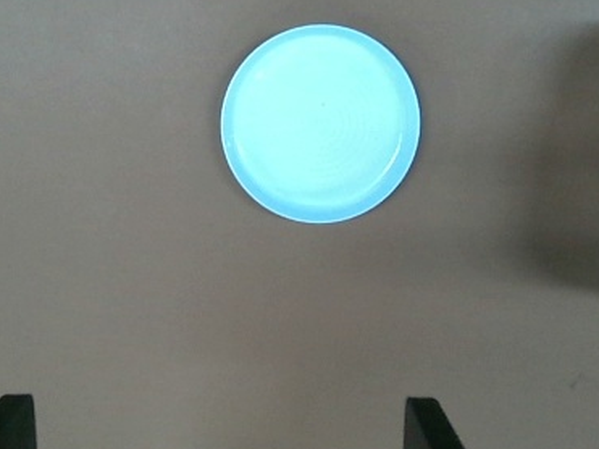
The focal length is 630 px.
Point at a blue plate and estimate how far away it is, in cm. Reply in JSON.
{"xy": [322, 121], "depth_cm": 59.6}
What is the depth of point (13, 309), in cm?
65.8
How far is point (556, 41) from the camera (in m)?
0.58
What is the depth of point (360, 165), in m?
0.60
